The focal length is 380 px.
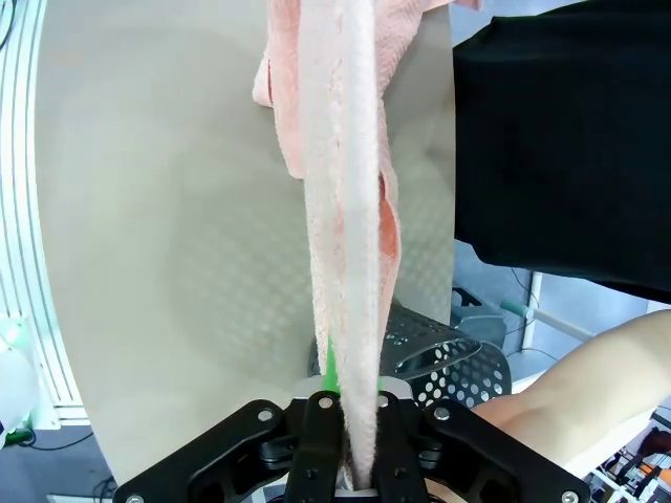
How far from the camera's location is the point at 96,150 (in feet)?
1.288

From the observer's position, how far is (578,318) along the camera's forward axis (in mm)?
2047

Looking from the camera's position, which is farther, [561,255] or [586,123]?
[561,255]

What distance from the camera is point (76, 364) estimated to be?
435 millimetres

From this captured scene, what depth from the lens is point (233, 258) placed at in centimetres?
47.8

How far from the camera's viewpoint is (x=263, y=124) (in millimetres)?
453

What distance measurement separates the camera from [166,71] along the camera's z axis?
399mm

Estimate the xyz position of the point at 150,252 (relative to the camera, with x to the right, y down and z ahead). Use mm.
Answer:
(-237, -8, 442)

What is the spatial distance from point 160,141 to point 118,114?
0.068 metres

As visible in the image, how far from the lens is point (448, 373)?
534mm

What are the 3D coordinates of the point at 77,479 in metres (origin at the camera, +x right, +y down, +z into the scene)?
(-1.318, 1.123, 1.355)

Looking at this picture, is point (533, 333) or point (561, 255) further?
point (533, 333)

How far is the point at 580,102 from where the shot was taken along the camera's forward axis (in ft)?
1.126

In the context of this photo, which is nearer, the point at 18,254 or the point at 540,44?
the point at 540,44

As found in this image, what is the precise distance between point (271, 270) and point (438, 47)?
414mm

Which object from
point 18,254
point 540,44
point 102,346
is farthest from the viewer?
point 18,254

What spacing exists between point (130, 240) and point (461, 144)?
49.6cm

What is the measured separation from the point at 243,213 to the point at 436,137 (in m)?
0.299

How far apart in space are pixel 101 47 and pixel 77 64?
0.038m

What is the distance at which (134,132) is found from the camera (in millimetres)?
404

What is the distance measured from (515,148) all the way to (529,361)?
74.35 inches

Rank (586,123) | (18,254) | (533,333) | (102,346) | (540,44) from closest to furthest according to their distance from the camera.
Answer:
(586,123), (540,44), (102,346), (18,254), (533,333)

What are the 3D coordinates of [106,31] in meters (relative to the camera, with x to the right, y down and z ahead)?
(-0.295, -0.290, 0.358)
